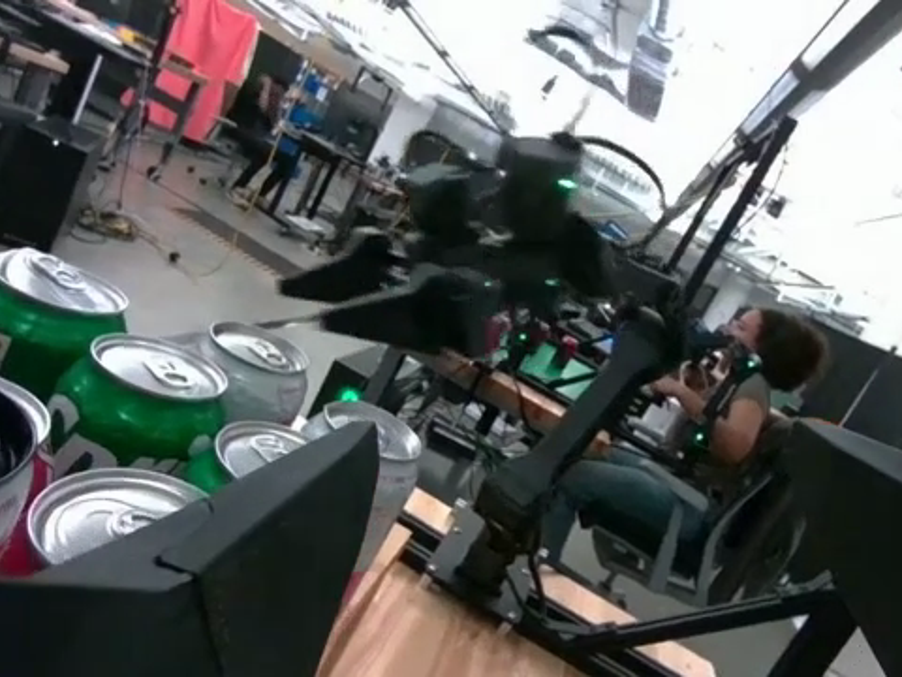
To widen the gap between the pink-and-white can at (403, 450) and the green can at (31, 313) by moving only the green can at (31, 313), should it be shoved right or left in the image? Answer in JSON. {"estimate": "left"}
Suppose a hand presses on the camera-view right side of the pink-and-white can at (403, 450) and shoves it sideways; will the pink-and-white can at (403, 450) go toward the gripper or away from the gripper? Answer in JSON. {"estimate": "away from the gripper"}
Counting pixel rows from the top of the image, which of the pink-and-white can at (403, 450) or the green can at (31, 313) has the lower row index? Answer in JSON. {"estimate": "the green can"}
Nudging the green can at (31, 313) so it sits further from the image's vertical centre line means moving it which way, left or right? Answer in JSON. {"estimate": "left"}
